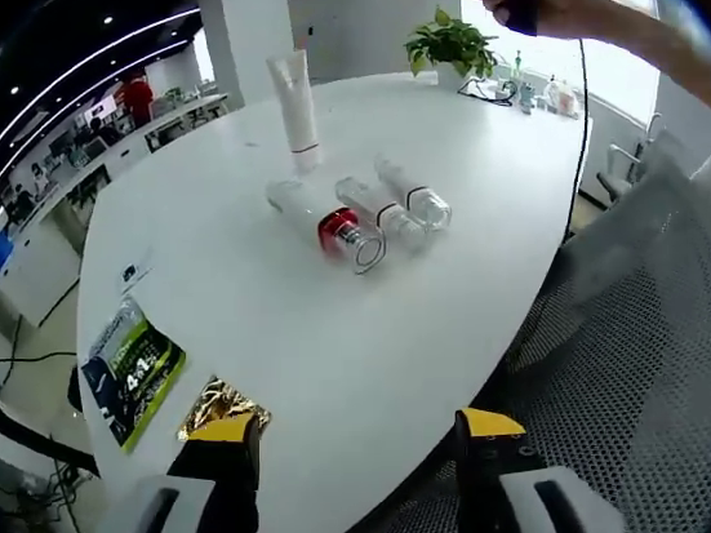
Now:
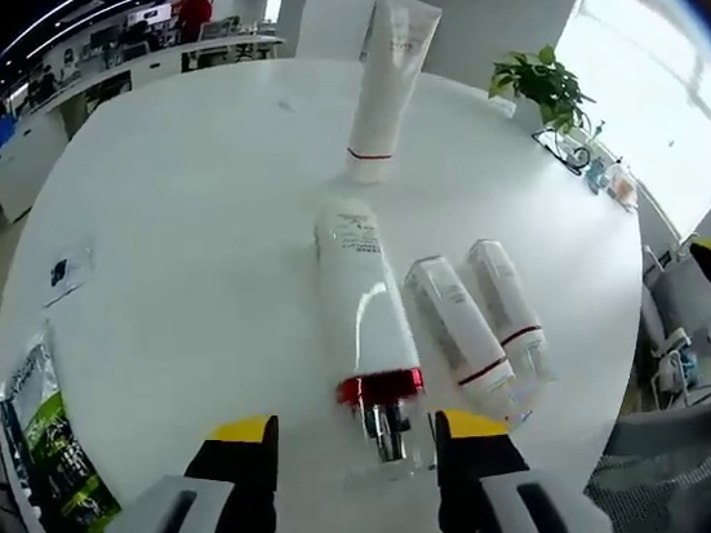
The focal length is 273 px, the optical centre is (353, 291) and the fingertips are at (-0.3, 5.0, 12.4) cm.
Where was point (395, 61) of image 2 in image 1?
[291, 90]
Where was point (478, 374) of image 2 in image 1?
[380, 213]
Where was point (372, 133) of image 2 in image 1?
[299, 134]
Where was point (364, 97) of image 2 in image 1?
[286, 116]
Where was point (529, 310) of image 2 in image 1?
[416, 182]
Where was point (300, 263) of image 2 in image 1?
[275, 222]
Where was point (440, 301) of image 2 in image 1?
[352, 193]
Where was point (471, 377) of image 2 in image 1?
[378, 216]
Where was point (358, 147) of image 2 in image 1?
[294, 147]
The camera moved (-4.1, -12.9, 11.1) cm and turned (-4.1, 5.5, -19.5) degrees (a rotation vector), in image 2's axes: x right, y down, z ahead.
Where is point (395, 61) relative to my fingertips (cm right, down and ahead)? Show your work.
Match in image 1: (291, 90)
Lens distortion: too large to triangulate
Depth by eye ≈ 14.7 cm
Right of the camera ≈ 3.1 cm
Down from the camera ≈ -17.1 cm
Offset = (right, down, depth) - fingertips = (3.1, -17.1, 14.7) - (-0.3, 5.0, 12.4) = (3.4, -22.1, 2.3) cm
If I closed now, would that point be between the fingertips? no
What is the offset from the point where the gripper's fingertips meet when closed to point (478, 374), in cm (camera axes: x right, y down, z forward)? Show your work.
Match in image 1: (380, 213)
Lens distortion: too large to triangulate
Depth by eye ≈ 13.6 cm
Right of the camera ≈ 6.9 cm
Down from the camera ≈ 4.6 cm
Offset = (right, down, depth) - fingertips = (6.9, 4.6, 13.6) - (-0.3, 5.0, 12.4) = (7.2, -0.4, 1.2) cm
If I closed now, would that point be between the fingertips? no
